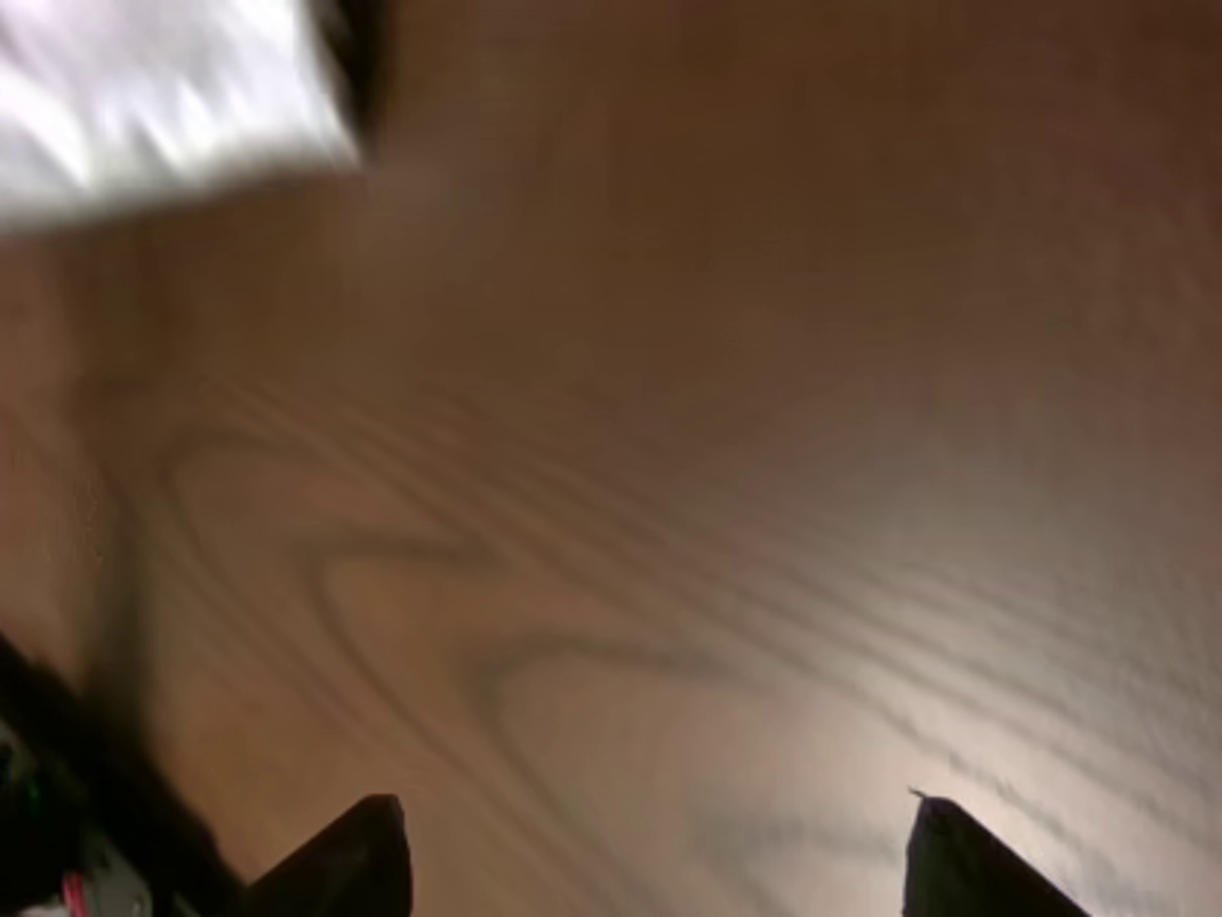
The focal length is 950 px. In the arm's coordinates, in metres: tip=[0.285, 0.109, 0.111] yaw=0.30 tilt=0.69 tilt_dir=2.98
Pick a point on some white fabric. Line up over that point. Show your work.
White fabric: pixel (65, 112)
Where the gripper would land: (1021, 627)
Offset right in the picture ≈ -0.297 m
Offset up in the picture ≈ 0.138 m
Picture right, in the arm's axes = (cos(yaw), sin(yaw)) = (cos(0.30), sin(0.30)) = (0.955, 0.296)
Picture up, in the arm's axes = (-sin(yaw), cos(yaw)) = (-0.296, 0.955)
Move = offset right × picture right + offset up × picture up = -0.297 × (0.955, 0.296) + 0.138 × (-0.296, 0.955) = (-0.324, 0.044) m
Target = tip + move = (0.285, 0.109) + (-0.324, 0.044) = (-0.039, 0.153) m
Length of the move = √((-0.324)² + 0.044²) = 0.327 m
Lined up before moving (within 0.02 m)? 0.327 ≥ 0.02, so no
